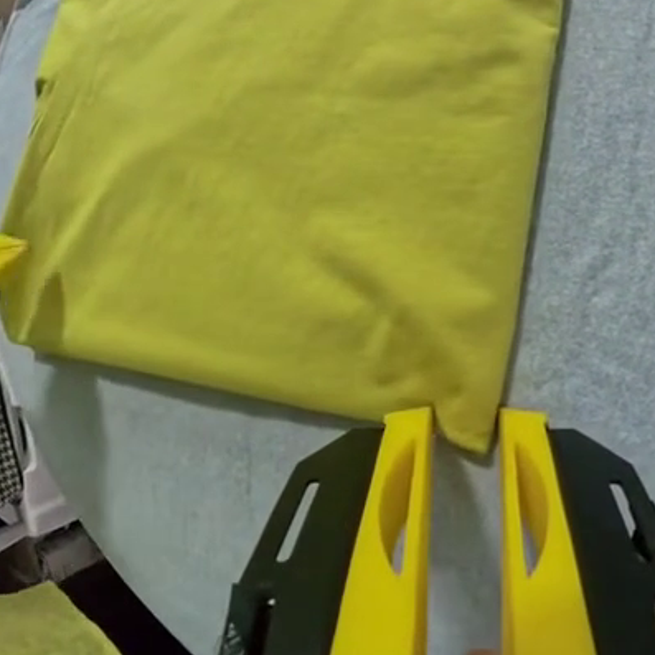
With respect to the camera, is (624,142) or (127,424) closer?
(624,142)

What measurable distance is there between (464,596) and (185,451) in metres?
0.232

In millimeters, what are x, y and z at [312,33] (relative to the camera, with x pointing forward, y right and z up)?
(261, -19, 177)

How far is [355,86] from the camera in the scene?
250mm

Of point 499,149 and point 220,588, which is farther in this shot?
point 220,588

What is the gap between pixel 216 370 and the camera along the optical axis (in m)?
0.294

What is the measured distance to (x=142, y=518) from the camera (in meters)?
0.386

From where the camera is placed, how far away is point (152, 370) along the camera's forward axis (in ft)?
1.066

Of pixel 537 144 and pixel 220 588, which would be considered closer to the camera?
pixel 537 144

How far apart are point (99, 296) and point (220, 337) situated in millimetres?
123

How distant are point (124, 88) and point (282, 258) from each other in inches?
8.15

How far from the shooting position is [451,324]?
231 millimetres

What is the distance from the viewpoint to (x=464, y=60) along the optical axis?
220 millimetres

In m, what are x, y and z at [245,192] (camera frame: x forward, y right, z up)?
(0.283, -0.052, 0.082)

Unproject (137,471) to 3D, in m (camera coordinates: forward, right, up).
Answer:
(0.382, -0.170, -0.114)

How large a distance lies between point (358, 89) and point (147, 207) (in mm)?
160

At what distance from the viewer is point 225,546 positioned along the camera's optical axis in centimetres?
34.0

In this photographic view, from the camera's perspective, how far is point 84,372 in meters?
0.405

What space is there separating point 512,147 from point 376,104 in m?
0.078

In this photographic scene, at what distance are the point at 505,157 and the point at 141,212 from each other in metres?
0.239

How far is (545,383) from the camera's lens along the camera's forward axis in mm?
221
